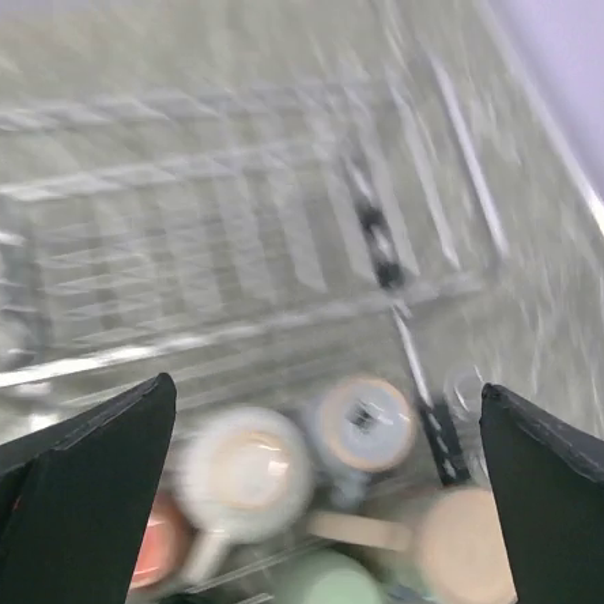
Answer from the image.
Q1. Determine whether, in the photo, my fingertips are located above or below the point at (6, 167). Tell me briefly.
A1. In the photo, the fingertips are below the point at (6, 167).

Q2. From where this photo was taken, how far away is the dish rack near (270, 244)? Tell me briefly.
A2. 538 millimeters, roughly.

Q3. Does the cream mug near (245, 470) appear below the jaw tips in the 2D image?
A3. Yes.

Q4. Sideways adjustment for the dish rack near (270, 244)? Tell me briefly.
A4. Something like 77 millimeters to the left.

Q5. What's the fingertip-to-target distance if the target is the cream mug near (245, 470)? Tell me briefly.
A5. About 229 millimeters straight-line.

